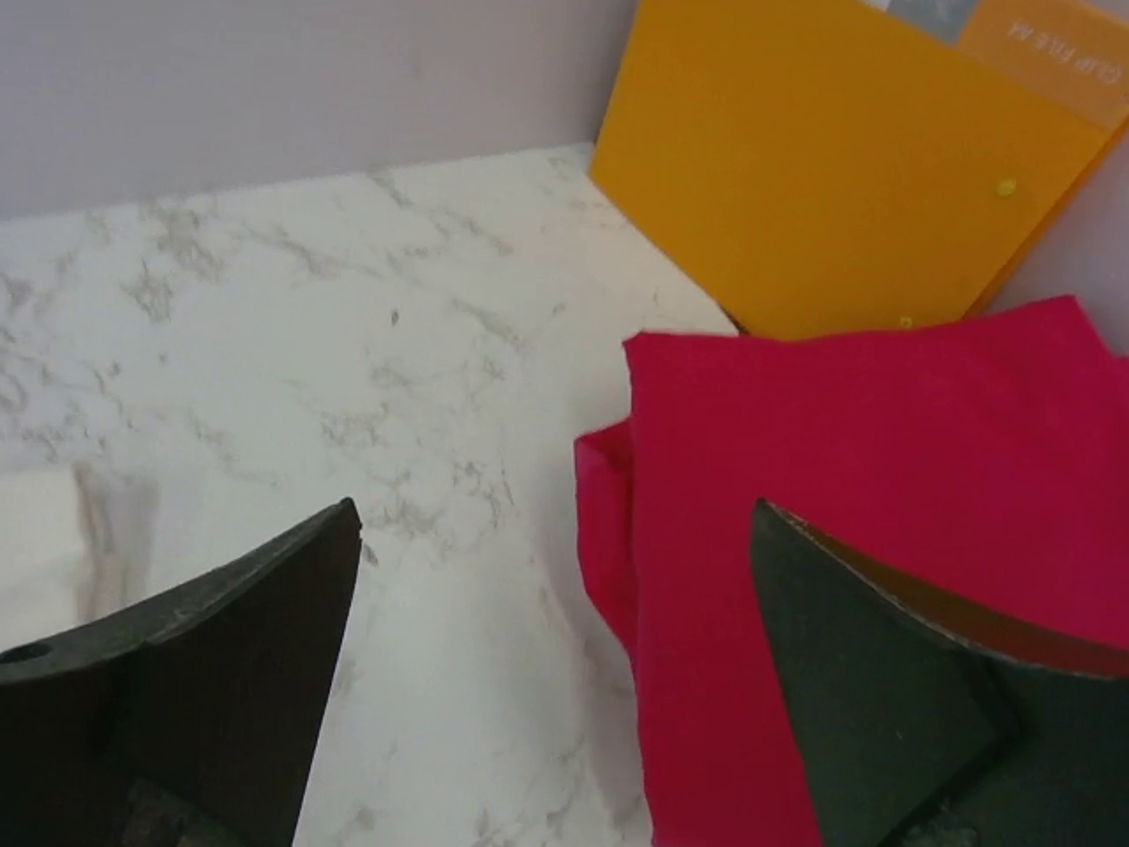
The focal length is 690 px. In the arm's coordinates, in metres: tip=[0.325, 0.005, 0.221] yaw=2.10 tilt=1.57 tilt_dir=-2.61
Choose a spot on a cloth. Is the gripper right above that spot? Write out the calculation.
Cloth: pixel (958, 450)
Spot straight below the gripper: (533, 766)
Offset right in the picture ≈ 0.183 m
Offset up in the picture ≈ 0.104 m
Picture right, in the arm's axes = (cos(yaw), sin(yaw)) = (cos(2.10), sin(2.10)) = (-0.505, 0.863)
Picture up, in the arm's axes = (-sin(yaw), cos(yaw)) = (-0.863, -0.505)
Move = offset right × picture right + offset up × picture up = 0.183 × (-0.505, 0.863) + 0.104 × (-0.863, -0.505) = (-0.182, 0.105) m
Target = tip + move = (0.325, 0.005) + (-0.182, 0.105) = (0.143, 0.110) m
Length of the move = √((-0.182)² + 0.105²) = 0.210 m
Lined up (within 0.02 m)? 0.210 ≥ 0.02, so no
